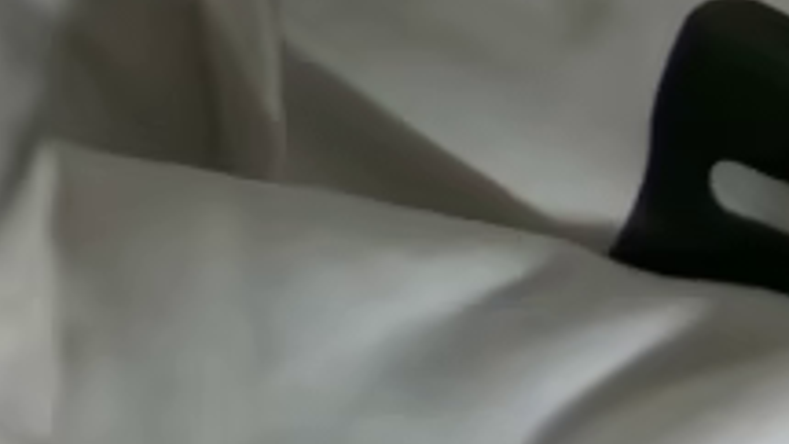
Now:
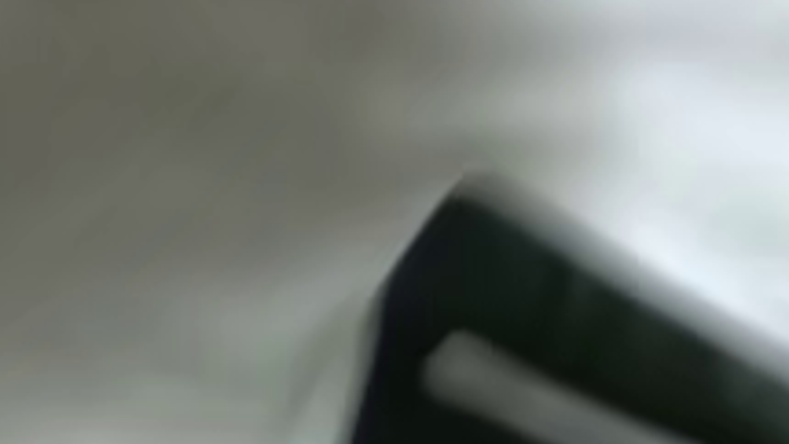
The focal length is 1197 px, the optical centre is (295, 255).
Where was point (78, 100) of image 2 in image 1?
out of view
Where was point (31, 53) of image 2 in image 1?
out of view
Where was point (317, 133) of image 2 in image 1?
out of view
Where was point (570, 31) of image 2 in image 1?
out of view
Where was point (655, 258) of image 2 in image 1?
out of view
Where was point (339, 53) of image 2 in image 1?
out of view
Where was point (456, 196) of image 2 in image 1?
out of view
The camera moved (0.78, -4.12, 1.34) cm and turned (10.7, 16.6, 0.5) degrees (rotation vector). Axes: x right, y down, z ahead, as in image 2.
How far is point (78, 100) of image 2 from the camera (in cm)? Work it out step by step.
Same point in image 1: out of view, so can't triangulate
Depth ≈ 14.4 cm
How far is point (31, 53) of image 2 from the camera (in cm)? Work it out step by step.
Same point in image 1: out of view, so can't triangulate
Depth ≈ 14.2 cm
